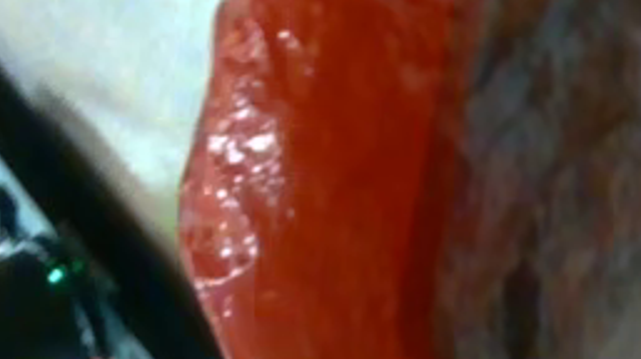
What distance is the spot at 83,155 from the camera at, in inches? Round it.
16 inches
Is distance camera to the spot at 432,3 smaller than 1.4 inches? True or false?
False
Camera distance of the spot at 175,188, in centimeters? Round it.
35 centimeters
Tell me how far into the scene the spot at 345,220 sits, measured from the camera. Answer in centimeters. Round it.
8 centimeters
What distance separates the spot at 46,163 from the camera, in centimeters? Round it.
43 centimeters
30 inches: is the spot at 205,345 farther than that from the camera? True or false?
False
